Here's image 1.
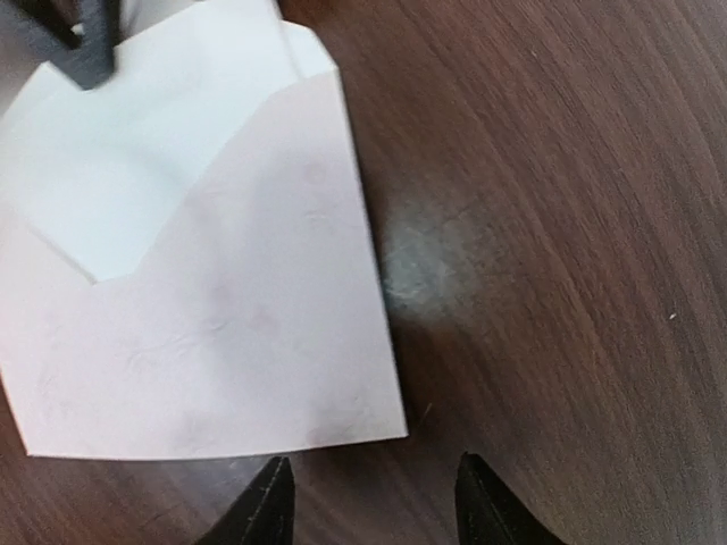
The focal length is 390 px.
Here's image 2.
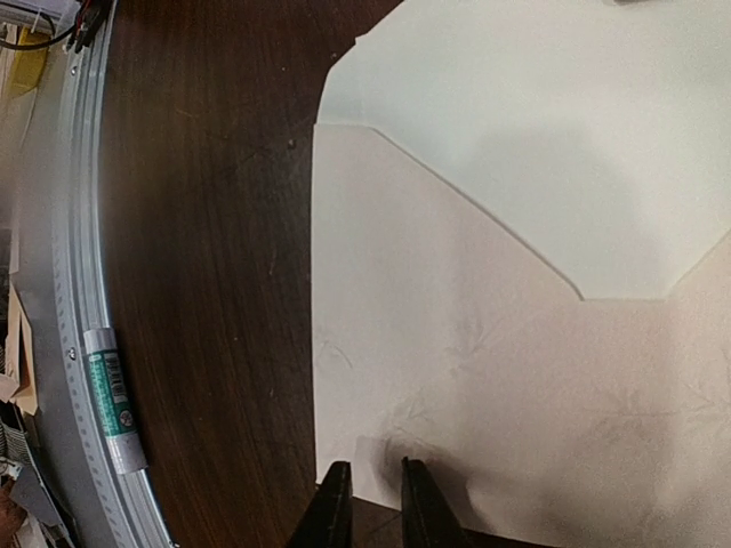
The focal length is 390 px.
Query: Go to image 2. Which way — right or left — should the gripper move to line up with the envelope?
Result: right
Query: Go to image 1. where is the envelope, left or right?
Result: left
